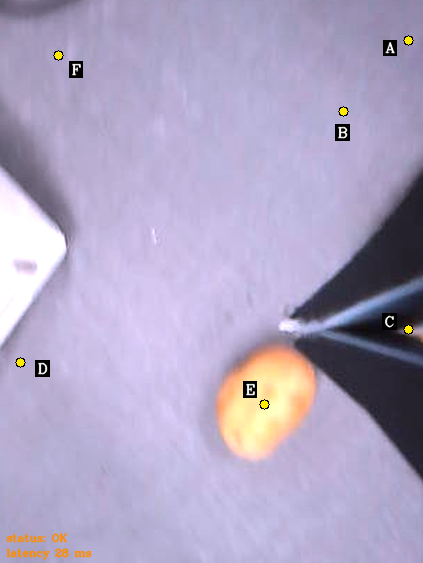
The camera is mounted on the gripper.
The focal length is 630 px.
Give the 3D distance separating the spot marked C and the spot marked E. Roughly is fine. approx. 0.36 m
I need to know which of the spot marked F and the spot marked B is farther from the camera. the spot marked F
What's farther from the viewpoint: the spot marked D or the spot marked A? the spot marked D
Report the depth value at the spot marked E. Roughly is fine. approx. 0.47 m
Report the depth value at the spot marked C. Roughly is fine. approx. 0.12 m
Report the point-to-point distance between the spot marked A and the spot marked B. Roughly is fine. approx. 0.07 m
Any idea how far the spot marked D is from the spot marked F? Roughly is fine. approx. 0.32 m
